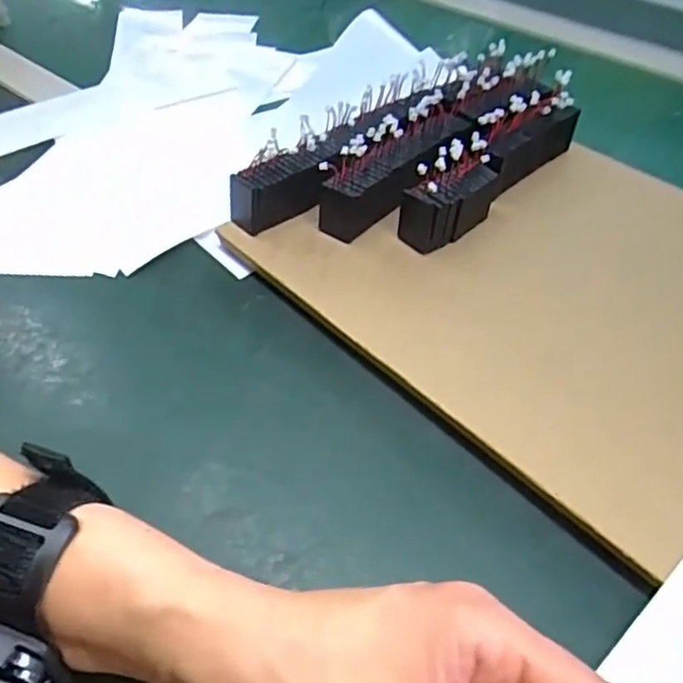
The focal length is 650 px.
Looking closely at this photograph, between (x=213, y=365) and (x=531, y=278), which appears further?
(x=531, y=278)

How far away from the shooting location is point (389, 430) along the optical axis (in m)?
0.330

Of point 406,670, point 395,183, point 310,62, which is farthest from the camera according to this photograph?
point 310,62

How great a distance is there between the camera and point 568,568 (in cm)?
27.4

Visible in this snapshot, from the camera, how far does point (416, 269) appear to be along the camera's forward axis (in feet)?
1.347

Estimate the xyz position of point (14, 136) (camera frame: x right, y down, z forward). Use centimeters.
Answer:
(-28.9, -18.1, 57.1)

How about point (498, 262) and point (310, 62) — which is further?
point (310, 62)

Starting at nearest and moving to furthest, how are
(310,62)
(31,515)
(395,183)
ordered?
(31,515), (395,183), (310,62)

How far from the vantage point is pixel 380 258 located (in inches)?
15.84

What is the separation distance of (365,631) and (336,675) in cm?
1.5

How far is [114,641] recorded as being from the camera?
0.665 feet

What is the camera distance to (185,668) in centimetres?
18.8

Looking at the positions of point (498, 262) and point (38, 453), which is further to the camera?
point (498, 262)

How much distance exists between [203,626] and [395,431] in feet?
0.521

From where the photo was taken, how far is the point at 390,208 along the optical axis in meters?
0.421

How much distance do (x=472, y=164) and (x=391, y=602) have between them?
284 mm

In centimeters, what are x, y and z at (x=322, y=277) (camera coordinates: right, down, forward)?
(-1.2, -4.1, 40.8)

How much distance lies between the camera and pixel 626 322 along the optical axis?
1.517ft

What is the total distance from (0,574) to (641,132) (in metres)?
0.575

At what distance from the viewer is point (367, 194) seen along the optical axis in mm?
404

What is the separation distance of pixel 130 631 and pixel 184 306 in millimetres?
216

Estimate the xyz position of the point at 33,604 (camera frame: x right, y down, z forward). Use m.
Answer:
(-0.097, 0.083, 0.205)

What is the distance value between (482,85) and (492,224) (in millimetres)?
106
